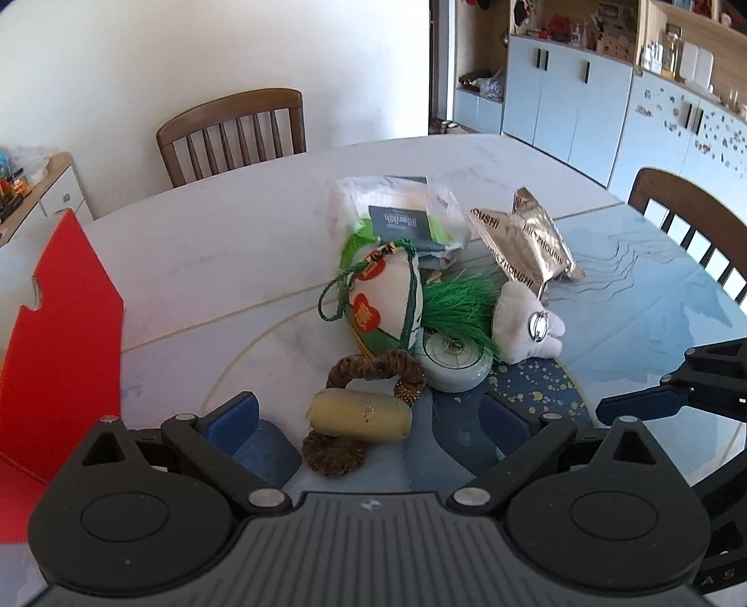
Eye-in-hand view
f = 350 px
Q1. Which side, right or left, should the arm veer to avoid clipping the silver foil packet at (528, 243)?
a: right b: left
A1. b

Q2. If someone looked at this image through the back of the sheet, on which side of the pale yellow cylinder at (360, 417) would they see the white plush at (525, 325), right or left?
a: left b: right
A2. a

Q3. If this photo were flipped top to bottom, which half would the white plush at (525, 325) appear in, left or right?
a: right b: left
A3. a

Q4. Sharing only one half of the picture, right or left, which half would mostly show the silver foil packet at (528, 243)?
a: right b: left
A4. a

